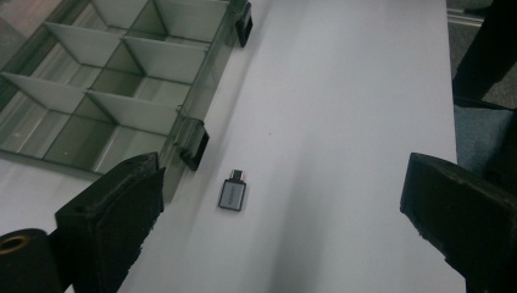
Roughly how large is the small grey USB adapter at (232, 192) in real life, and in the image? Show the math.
Physical size: about 2.7 cm
Edge pixels: (228, 209), (238, 170)
Size in pixels = sqrt((238 - 228)^2 + (209 - 170)^2) = 40 px
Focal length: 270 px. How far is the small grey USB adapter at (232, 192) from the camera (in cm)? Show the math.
Distance from the camera = focal length * physical size / size in pixels = 270 * 2.7 / 40 = 18.2 cm
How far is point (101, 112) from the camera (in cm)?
18.1
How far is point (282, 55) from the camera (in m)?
0.23
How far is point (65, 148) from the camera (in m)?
0.16
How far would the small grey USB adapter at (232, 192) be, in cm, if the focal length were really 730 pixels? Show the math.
Distance from the camera = focal length * physical size / size in pixels = 730 * 2.7 / 40 = 49.3 cm
